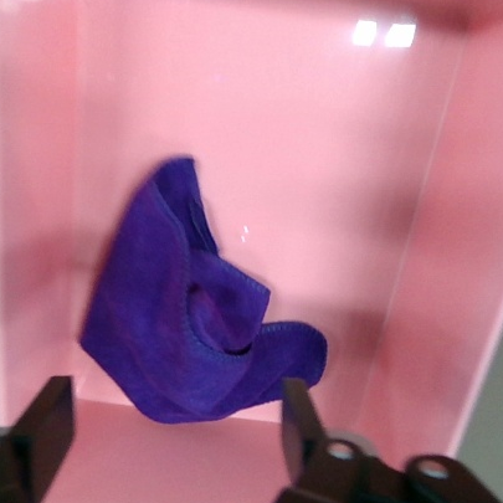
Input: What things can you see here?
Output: A purple cloth, a pink bin and the dark fingers of a gripper.
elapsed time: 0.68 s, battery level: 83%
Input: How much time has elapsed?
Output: The elapsed time is 0.68 s.
Input: What is the remaining forward travel for the fingers to reach the pink bin at pixel 409,334? Give it in cm.
Output: 13.7 cm.
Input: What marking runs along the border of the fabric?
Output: A line of stitching
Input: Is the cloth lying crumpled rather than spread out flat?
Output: Yes, it is bunched up and folded over itself.
Input: Which way is the pink bin at pixel 409,334, left or right of the gripper jaws?
Output: Right.
